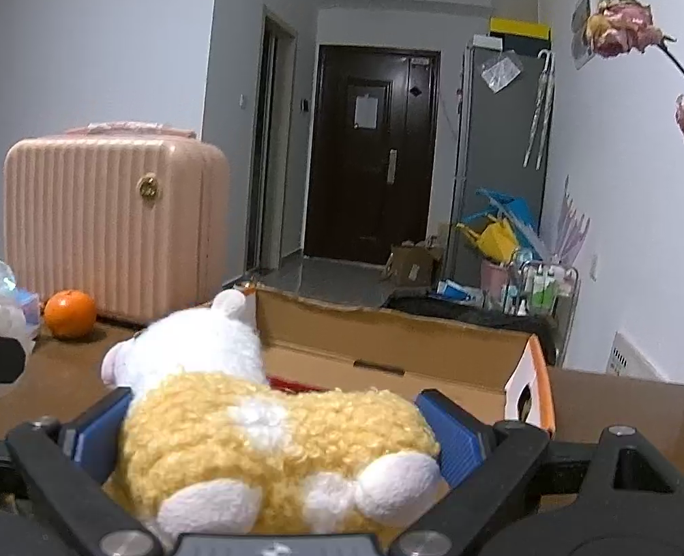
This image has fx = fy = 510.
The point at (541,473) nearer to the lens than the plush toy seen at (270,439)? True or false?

True.

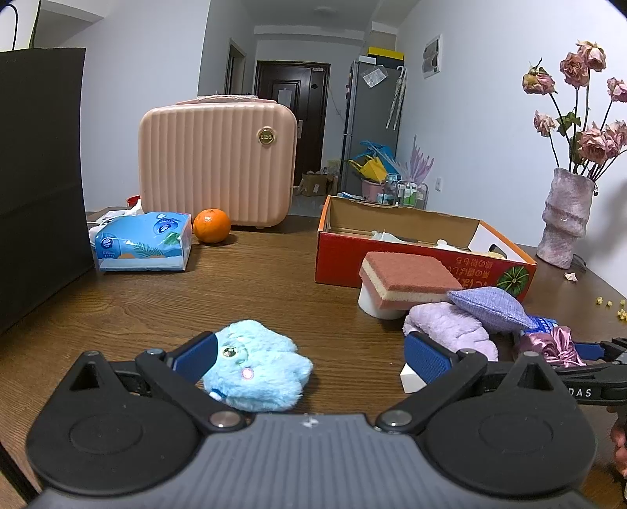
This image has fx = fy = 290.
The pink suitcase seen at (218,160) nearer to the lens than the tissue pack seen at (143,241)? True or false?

False.

